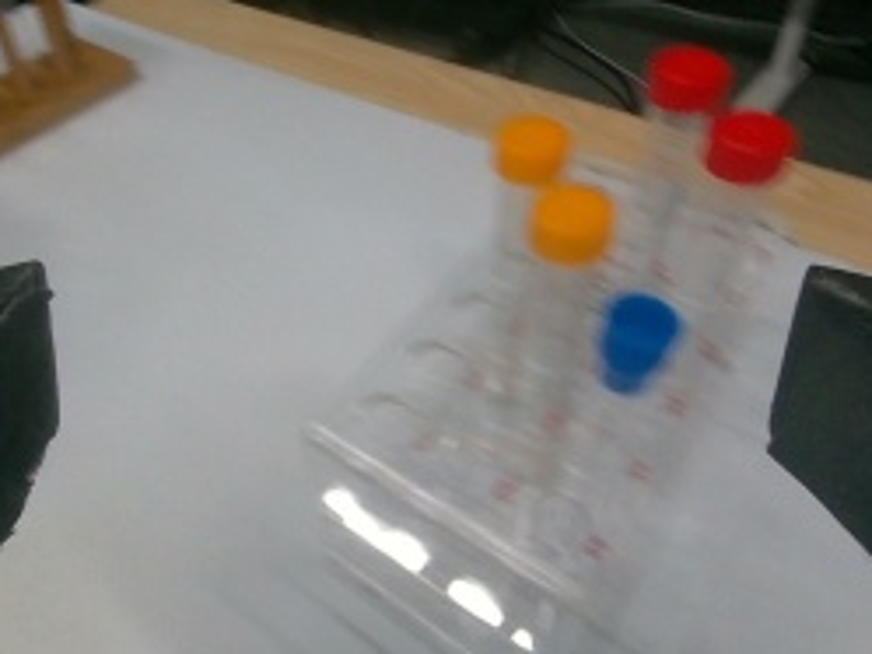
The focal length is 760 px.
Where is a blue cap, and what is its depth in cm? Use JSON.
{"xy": [642, 340], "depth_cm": 16.0}
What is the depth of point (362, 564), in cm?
24.7
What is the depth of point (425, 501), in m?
0.187
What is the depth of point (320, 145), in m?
0.433
